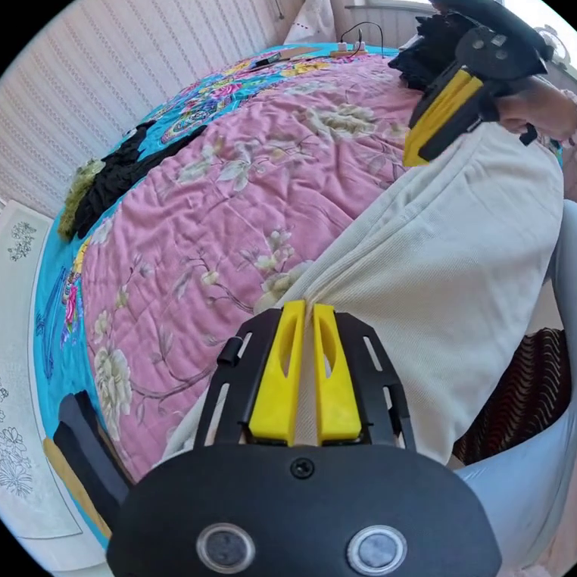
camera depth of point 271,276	336 millimetres
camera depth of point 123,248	503 millimetres
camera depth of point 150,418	304 millimetres
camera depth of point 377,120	449 millimetres
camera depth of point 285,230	369 millimetres
